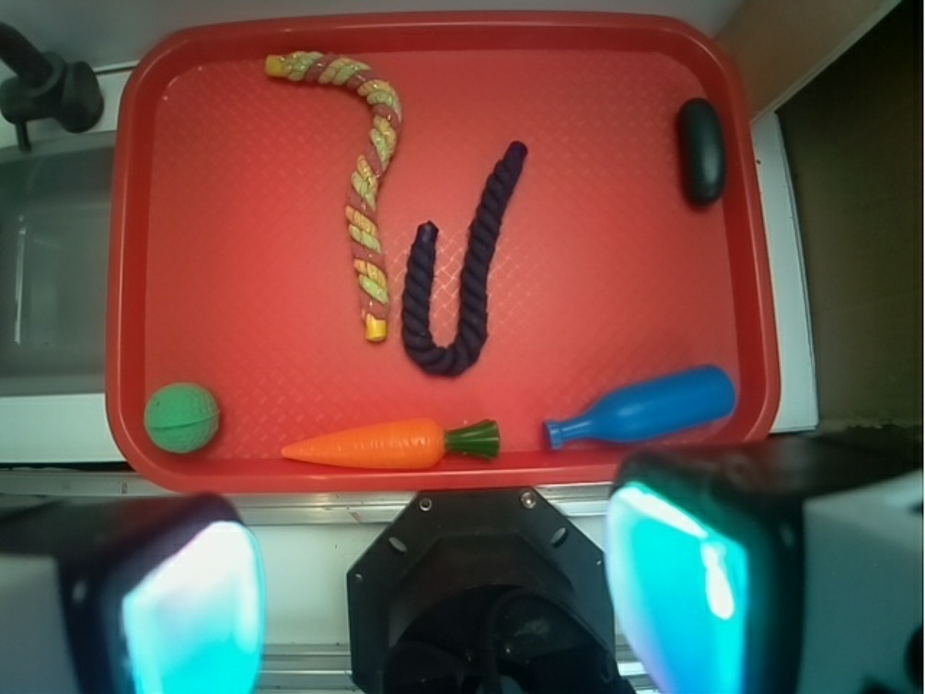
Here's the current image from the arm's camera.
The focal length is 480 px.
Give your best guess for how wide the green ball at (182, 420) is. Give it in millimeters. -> Something like 43 millimeters.
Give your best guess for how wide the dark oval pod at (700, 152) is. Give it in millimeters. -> Something like 27 millimeters.
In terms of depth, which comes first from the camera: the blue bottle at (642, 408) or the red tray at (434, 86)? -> The blue bottle, it seems.
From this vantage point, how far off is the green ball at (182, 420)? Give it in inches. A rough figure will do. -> Maybe 11 inches.
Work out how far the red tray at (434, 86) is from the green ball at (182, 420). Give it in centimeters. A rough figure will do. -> Best guess: 27 centimeters.
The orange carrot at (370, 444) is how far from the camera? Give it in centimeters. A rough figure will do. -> 28 centimeters.
